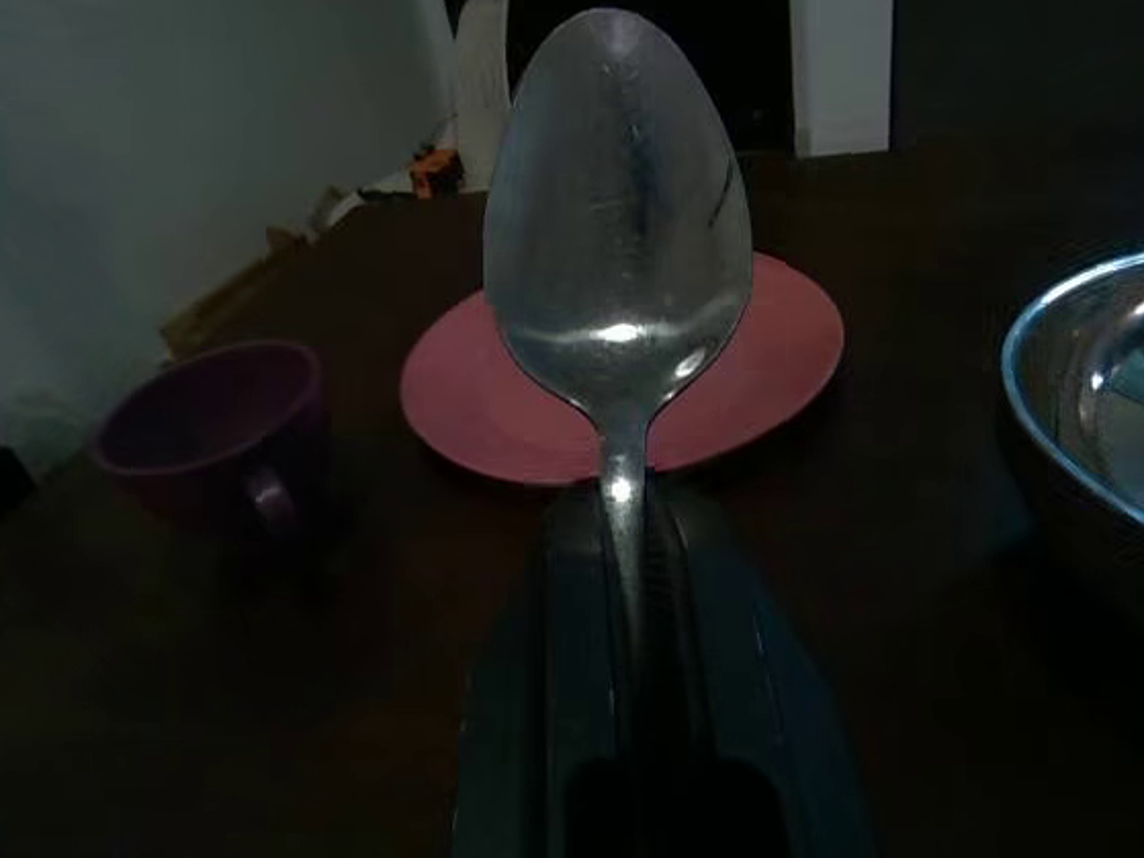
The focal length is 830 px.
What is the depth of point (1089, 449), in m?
0.25
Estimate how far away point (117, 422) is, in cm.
34.2
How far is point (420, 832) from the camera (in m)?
0.23
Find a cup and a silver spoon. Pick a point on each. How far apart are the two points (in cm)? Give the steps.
Cup: pixel (244, 453), depth ≈ 29.2 cm
Silver spoon: pixel (617, 230), depth ≈ 13.0 cm
Difference in the image plane ≈ 12.4 cm
Depth difference = 29.2 - 13.0 = 16.2 cm
Total distance = √(difference in the image plane² + depth difference²) = √(12.4² + 16.2²) = 20.4 cm
